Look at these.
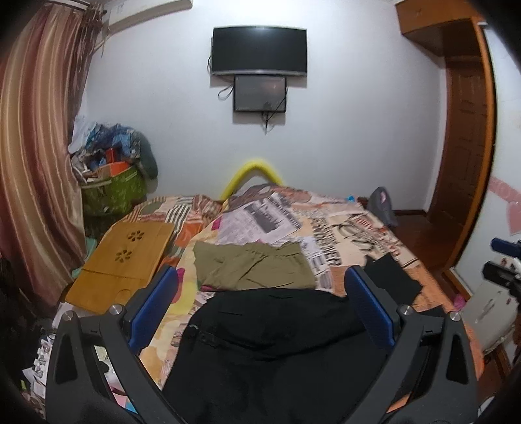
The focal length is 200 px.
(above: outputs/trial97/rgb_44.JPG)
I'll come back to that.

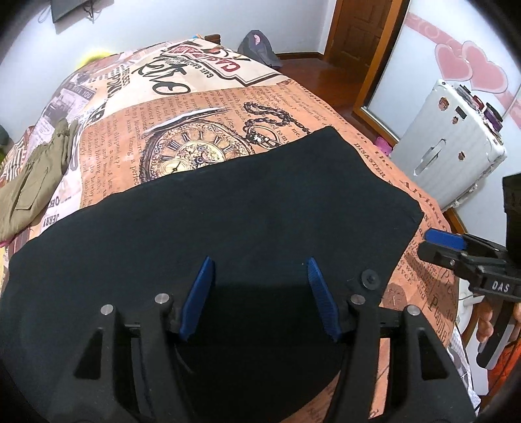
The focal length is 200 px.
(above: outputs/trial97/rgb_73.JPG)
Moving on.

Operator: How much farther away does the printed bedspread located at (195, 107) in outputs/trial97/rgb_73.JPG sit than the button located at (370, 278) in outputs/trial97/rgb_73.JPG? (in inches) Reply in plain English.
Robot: The extra depth of the printed bedspread located at (195, 107) in outputs/trial97/rgb_73.JPG over the button located at (370, 278) in outputs/trial97/rgb_73.JPG is 4.9 inches.
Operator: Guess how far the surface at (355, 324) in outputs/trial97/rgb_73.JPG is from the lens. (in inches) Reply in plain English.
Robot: The camera depth at the surface at (355, 324) in outputs/trial97/rgb_73.JPG is 2.3 inches.
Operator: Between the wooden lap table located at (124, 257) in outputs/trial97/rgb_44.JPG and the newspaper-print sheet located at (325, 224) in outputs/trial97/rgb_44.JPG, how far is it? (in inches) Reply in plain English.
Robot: Taking depth into account, the newspaper-print sheet located at (325, 224) in outputs/trial97/rgb_44.JPG and the wooden lap table located at (124, 257) in outputs/trial97/rgb_44.JPG are 31.0 inches apart.
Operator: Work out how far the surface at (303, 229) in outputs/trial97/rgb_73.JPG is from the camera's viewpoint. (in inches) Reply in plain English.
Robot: The distance from the camera to the surface at (303, 229) in outputs/trial97/rgb_73.JPG is 5.8 inches.
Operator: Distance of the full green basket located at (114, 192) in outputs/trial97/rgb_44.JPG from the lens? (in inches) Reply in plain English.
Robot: The full green basket located at (114, 192) in outputs/trial97/rgb_44.JPG sits 46.4 inches from the camera.
